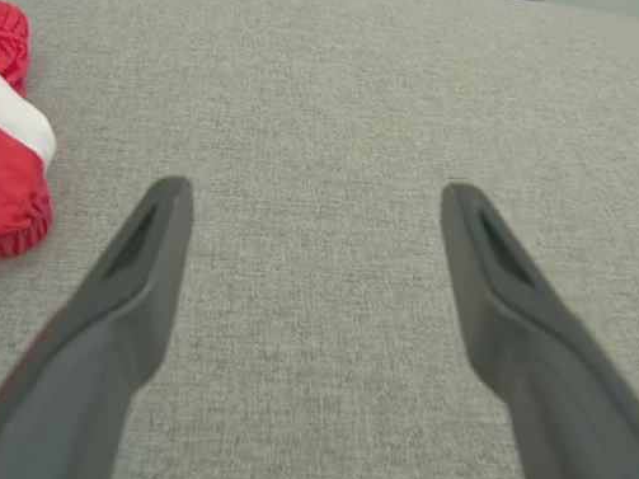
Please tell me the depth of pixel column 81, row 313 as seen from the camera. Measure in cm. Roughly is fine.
about 8 cm
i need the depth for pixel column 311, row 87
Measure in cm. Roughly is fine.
about 28 cm
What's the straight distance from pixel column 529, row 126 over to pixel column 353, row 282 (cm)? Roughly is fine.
about 13 cm
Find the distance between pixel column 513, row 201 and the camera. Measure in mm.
about 254 mm
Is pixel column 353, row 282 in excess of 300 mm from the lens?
nope
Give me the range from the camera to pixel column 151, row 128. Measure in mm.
about 243 mm
